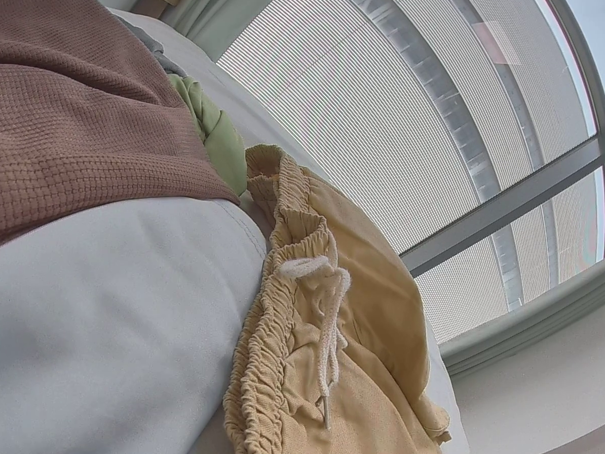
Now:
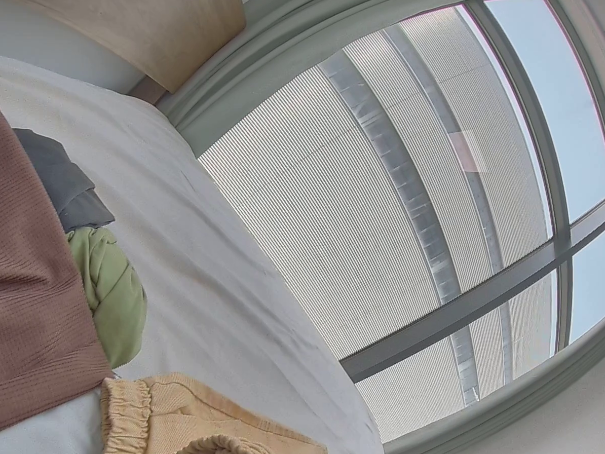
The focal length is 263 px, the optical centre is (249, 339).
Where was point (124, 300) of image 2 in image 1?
[230, 136]
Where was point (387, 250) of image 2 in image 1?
[422, 145]
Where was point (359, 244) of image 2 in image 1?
[393, 141]
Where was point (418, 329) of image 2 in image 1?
[460, 228]
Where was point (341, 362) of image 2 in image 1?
hidden
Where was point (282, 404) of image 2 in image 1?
hidden
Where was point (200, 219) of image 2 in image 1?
[238, 114]
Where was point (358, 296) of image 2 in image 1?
[397, 195]
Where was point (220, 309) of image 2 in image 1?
hidden
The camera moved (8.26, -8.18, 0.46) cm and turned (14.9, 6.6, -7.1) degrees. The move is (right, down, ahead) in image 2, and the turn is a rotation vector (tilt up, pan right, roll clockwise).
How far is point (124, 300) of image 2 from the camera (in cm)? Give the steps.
Match in image 1: (230, 136)
Lens distortion: too large to triangulate
Depth by eye ≈ 20.7 cm
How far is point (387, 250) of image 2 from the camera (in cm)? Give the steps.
Match in image 1: (422, 145)
Lens distortion: too large to triangulate
Depth by eye ≈ 114.9 cm
